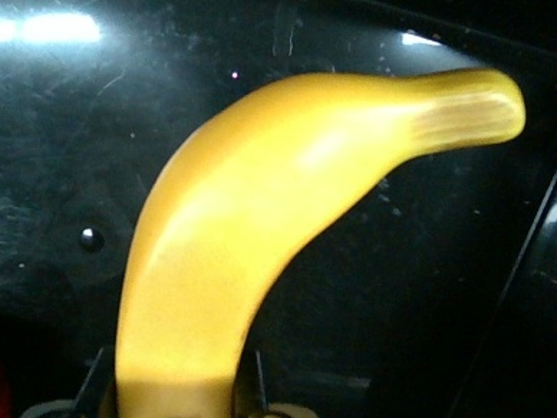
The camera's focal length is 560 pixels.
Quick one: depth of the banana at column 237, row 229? ~123 mm
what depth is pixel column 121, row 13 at ~182 mm
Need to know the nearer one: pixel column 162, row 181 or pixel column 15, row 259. pixel column 162, row 181
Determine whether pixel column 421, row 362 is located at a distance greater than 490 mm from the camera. no
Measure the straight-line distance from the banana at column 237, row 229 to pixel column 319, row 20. ~93 mm
